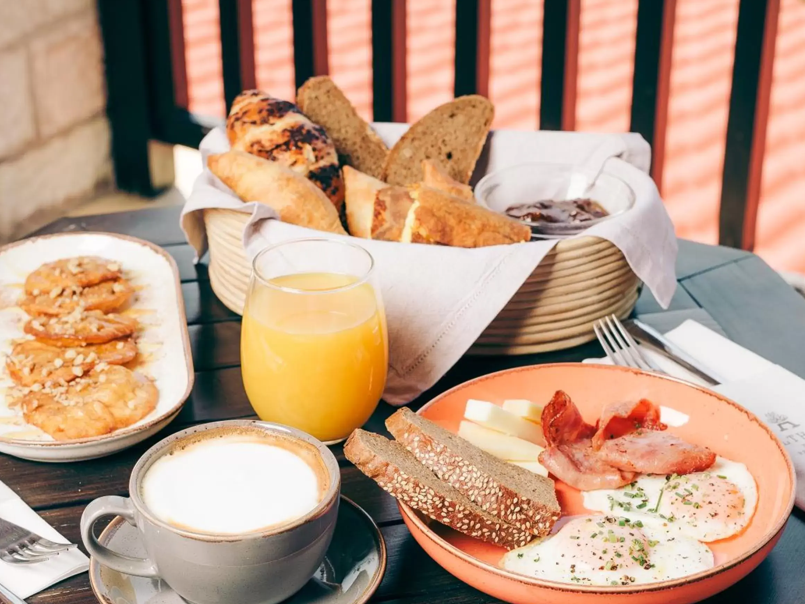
The gray ceramic cup at column 224, row 554 and the cappuccino cup at column 226, row 514 sit about twenty-four millimetres from each other.
In the real world, the longest dimension of the wicker bread basket is about two hundred eighty-three millimetres.
Between the gray ceramic cup at column 224, row 554 and the wicker bread basket, the more distant from the lens is the wicker bread basket.
